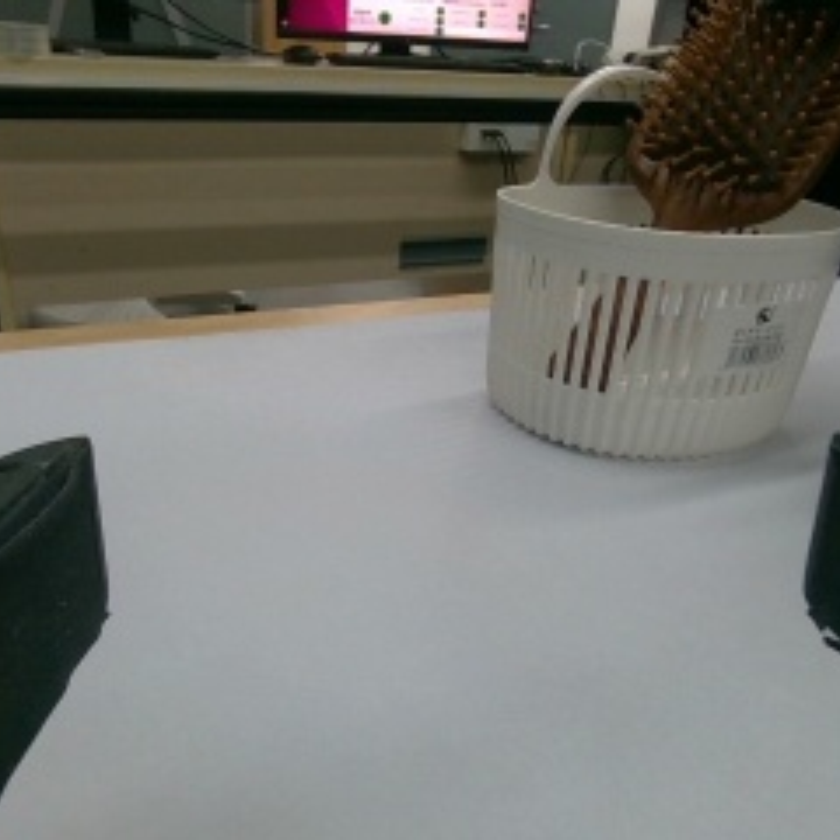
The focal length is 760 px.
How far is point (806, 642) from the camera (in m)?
0.234
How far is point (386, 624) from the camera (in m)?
0.233
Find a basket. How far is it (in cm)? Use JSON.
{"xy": [652, 323], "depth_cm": 30.2}
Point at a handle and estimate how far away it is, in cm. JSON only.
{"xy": [614, 71], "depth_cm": 35.8}
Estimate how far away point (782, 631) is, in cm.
23.8
